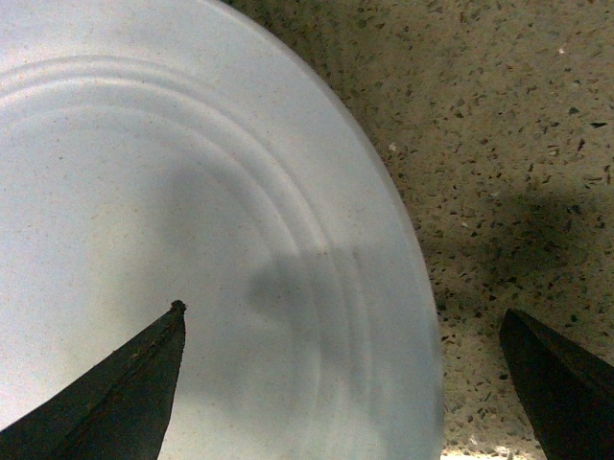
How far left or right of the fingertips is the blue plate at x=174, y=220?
Left by 49 mm.
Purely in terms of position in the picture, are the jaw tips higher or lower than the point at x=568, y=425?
Higher.
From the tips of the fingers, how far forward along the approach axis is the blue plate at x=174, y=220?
29 mm.
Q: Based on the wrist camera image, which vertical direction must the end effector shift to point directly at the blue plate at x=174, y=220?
Up.
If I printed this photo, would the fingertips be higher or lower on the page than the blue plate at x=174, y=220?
Lower.
